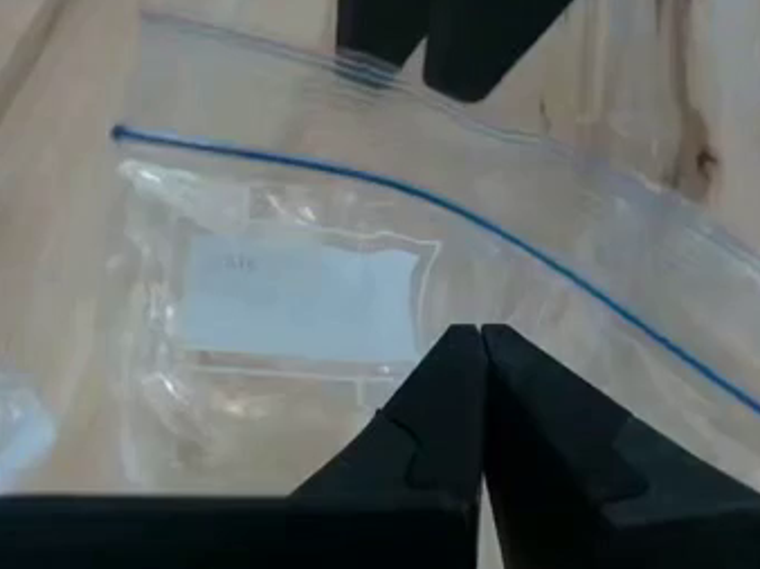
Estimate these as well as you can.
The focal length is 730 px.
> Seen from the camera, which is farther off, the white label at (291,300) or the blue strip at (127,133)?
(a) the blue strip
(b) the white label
a
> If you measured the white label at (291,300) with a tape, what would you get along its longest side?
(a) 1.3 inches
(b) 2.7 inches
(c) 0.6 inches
b
